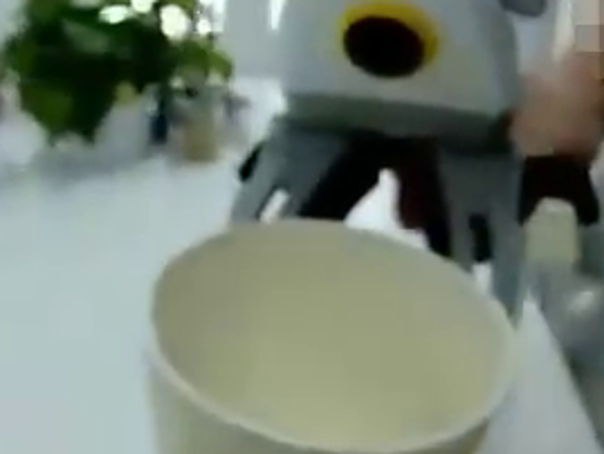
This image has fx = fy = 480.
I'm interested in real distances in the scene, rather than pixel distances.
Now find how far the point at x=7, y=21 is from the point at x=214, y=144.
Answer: 109.4cm
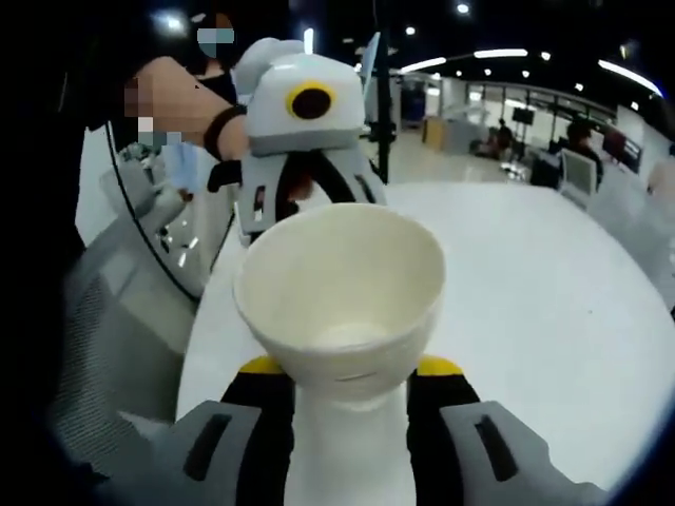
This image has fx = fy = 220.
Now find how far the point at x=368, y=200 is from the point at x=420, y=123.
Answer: 581.0cm
